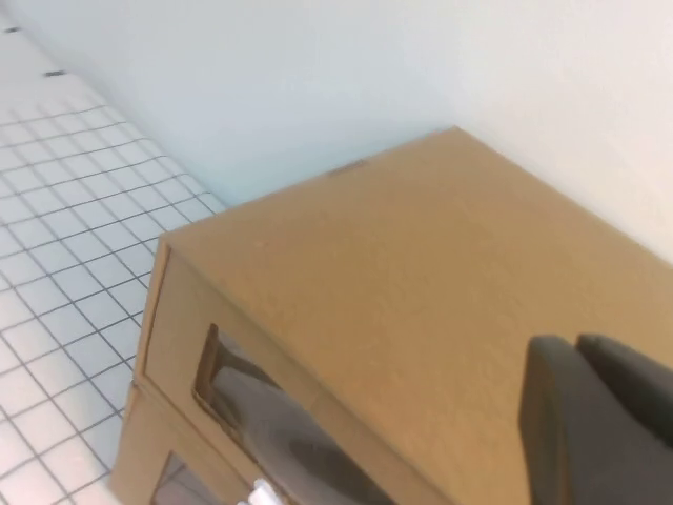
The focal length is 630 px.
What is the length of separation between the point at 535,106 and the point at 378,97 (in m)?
0.180

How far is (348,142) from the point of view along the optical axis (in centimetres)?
73.3

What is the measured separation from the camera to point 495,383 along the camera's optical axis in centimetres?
36.9

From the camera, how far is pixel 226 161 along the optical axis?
91.2 cm

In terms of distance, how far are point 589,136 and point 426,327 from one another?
0.847 ft

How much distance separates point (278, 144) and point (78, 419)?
1.333 ft

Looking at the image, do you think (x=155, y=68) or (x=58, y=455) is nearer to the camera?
(x=58, y=455)

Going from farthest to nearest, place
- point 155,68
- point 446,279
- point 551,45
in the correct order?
point 155,68 > point 551,45 > point 446,279

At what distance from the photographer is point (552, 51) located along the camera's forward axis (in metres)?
0.531

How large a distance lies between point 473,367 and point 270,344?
12.0cm

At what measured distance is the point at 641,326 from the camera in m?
0.452

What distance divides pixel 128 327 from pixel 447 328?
1.436ft

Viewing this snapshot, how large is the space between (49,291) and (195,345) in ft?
1.306

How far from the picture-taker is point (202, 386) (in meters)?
0.417

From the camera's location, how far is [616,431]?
7.6 centimetres

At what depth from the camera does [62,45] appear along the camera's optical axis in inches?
43.38

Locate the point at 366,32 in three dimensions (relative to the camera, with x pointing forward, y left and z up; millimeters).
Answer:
(662, -40, 236)

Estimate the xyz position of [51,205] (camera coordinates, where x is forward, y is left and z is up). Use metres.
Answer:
(0.842, 0.364, 0.071)

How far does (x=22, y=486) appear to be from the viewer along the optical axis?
1.801 feet

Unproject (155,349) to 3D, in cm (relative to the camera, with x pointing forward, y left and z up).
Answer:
(43.6, 11.8, -6.2)

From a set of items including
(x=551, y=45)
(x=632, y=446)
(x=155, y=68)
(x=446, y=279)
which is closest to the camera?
(x=632, y=446)

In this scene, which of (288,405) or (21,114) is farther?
(21,114)

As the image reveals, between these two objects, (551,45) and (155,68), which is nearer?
(551,45)
